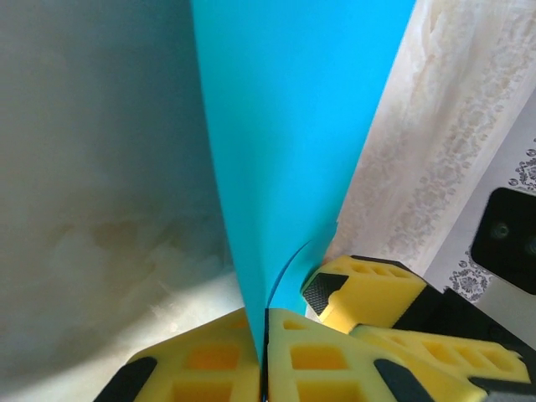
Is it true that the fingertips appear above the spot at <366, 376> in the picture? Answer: Yes.
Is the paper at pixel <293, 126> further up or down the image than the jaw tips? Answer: In the image, the paper at pixel <293, 126> appears further up.
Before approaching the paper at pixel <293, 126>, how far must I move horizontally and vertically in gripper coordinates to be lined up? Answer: Go 0.7 cm right and 5.2 cm up.
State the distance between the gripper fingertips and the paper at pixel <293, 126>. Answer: About 5.6 cm from the paper at pixel <293, 126>.
